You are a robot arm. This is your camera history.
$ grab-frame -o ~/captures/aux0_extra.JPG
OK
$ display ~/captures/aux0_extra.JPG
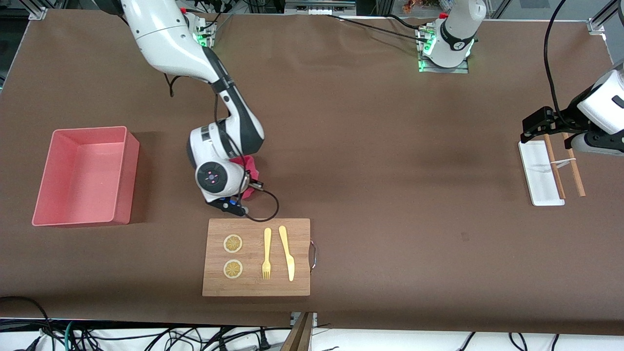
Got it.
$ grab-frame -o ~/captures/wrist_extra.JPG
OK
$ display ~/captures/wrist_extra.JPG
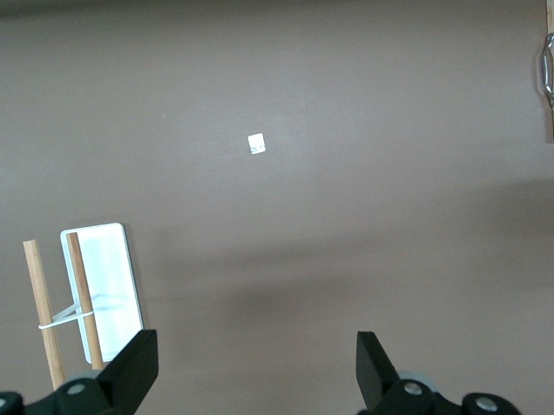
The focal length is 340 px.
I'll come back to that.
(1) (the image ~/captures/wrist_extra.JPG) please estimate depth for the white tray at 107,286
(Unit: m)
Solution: I'd estimate 0.575 m.
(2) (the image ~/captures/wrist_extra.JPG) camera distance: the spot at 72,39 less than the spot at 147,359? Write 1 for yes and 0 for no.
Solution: 0
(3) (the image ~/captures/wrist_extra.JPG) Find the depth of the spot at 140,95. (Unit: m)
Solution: Close to 0.557 m.
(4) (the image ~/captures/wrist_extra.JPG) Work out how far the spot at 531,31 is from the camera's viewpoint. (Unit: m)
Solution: About 0.553 m.
